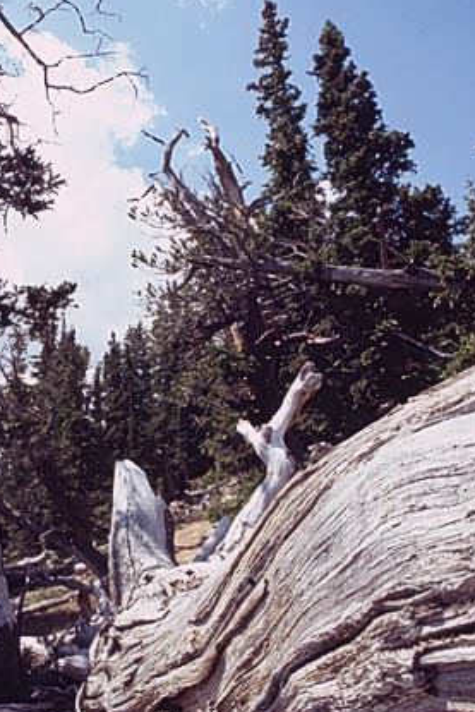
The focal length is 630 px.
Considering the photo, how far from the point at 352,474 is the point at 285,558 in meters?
0.62

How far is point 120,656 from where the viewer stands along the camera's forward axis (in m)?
4.53

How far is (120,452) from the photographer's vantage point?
28.3 m

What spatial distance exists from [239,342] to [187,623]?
10834 mm

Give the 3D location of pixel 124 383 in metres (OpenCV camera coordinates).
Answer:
(-6.04, 1.44, 33.45)

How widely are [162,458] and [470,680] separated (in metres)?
30.0

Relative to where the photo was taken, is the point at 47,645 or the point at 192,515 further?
the point at 192,515

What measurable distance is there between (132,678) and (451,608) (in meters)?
2.43

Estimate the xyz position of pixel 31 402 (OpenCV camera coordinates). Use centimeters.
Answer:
(-485, 108, 1468)

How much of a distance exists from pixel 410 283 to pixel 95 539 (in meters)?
9.51

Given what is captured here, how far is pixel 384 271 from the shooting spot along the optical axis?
1246cm

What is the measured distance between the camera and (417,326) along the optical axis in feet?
51.3

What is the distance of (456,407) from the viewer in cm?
309

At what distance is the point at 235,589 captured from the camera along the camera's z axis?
3.76 meters

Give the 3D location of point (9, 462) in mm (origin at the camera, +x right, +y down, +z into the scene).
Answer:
(-5819, 2701, 15944)

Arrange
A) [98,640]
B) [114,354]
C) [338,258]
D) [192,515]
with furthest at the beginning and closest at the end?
[114,354] > [192,515] > [338,258] > [98,640]

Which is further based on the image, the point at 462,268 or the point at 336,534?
the point at 462,268

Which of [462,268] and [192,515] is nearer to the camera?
[462,268]

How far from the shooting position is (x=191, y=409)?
3484 cm

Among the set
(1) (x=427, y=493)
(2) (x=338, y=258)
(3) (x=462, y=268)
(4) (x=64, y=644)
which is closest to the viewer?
(1) (x=427, y=493)

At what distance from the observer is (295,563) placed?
3461mm

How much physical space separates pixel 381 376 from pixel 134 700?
37.8 ft

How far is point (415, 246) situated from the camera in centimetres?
1356
